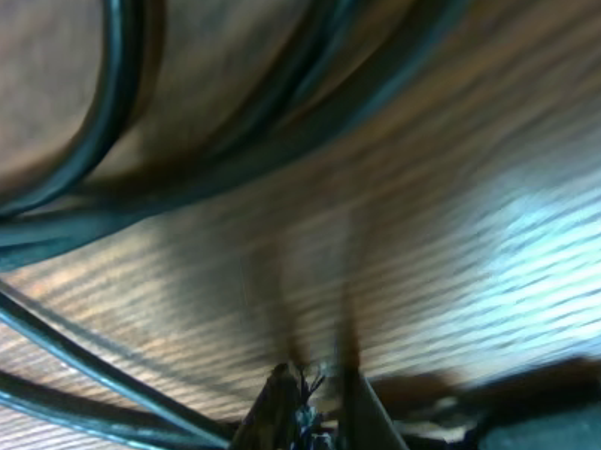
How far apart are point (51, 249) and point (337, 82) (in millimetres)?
60

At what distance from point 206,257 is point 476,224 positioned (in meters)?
0.045

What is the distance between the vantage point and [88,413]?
0.130 metres

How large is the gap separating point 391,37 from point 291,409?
0.179ft

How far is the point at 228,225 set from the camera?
0.079m

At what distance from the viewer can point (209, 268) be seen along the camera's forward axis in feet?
0.284

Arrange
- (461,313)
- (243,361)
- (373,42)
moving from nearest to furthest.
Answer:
(373,42) → (461,313) → (243,361)

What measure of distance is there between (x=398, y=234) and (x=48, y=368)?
97 millimetres

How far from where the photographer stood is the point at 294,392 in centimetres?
8.0

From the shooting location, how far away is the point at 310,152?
2.63 inches

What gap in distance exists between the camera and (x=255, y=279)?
86 millimetres

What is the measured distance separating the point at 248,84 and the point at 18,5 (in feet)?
0.100

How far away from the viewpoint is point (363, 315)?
0.086 meters

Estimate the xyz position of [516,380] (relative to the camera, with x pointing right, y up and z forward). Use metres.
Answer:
(0.041, -0.029, 0.089)

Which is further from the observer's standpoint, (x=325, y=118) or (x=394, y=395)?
(x=394, y=395)

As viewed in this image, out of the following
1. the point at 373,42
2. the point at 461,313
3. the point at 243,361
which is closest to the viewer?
the point at 373,42

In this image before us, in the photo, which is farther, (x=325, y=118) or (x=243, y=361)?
(x=243, y=361)

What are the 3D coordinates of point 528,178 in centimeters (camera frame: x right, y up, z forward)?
(3.0, 0.6, 6.2)

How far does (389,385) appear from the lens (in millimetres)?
98

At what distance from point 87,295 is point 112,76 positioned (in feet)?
0.169

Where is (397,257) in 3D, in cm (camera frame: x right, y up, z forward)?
(1.5, -0.5, 7.6)

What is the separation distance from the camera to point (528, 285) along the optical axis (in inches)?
2.90

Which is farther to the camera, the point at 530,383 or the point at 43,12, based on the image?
the point at 530,383
